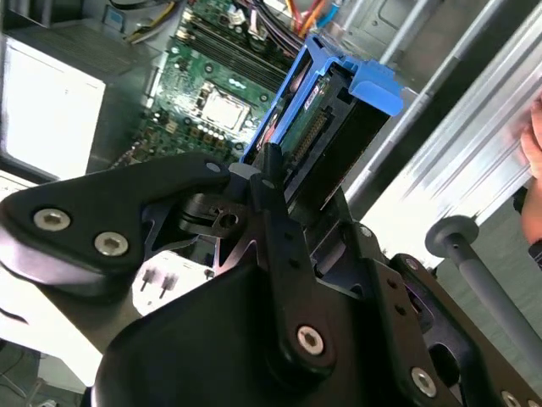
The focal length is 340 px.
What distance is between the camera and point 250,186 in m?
0.114

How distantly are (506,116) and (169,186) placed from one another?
48.9cm

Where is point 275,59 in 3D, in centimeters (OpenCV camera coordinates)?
(0.6, -16.0, 37.7)

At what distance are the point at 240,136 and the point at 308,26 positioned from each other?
167 millimetres

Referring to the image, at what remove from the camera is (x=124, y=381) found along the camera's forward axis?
0.052 metres

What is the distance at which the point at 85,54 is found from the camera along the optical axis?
0.303 metres

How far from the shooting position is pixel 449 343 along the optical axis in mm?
97

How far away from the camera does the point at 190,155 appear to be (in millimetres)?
111

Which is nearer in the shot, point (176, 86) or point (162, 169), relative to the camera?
point (162, 169)

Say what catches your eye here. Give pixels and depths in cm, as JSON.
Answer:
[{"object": "disk", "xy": [334, 118], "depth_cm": 12.5}]

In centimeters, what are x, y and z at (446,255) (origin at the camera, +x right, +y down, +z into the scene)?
(28.9, 8.9, 54.5)

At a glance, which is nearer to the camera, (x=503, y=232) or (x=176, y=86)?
(x=176, y=86)

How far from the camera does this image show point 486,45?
234 mm

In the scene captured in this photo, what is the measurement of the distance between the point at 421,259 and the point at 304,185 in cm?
50.4

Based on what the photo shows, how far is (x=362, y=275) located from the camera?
0.330 feet

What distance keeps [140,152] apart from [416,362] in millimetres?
453

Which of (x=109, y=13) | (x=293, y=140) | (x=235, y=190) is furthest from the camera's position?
(x=109, y=13)

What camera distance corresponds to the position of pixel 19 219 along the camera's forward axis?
64 mm
